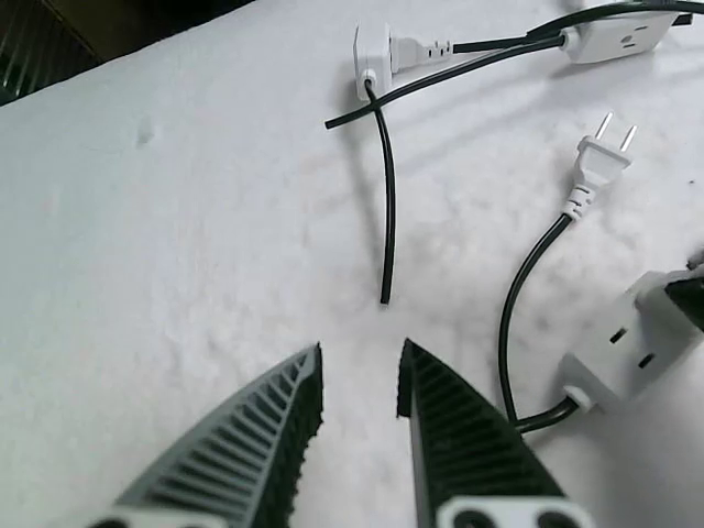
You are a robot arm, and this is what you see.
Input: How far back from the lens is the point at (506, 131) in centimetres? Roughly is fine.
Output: 23cm
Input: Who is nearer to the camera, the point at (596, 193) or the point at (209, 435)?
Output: the point at (209, 435)
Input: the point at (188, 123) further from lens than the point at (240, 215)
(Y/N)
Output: Y
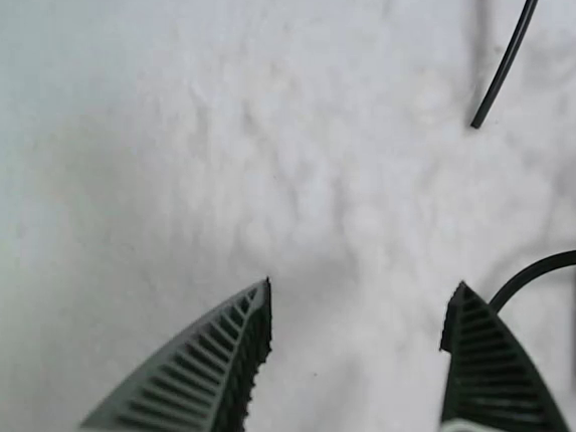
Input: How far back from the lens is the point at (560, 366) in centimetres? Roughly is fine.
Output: 14cm
